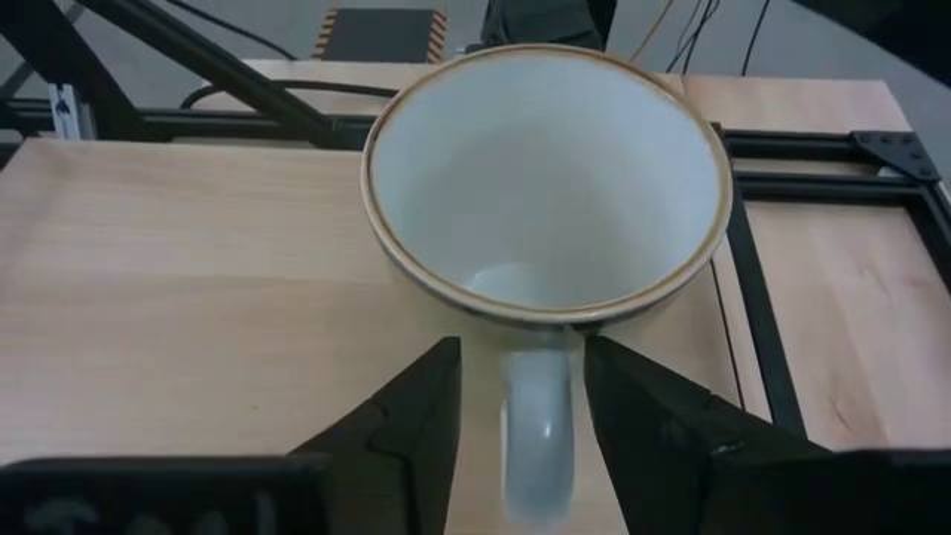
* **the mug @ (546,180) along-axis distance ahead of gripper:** 6.8 cm
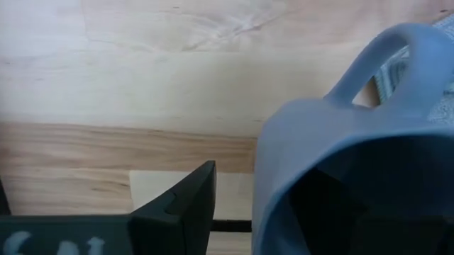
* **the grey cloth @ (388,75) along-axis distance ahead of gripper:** 4.9 cm
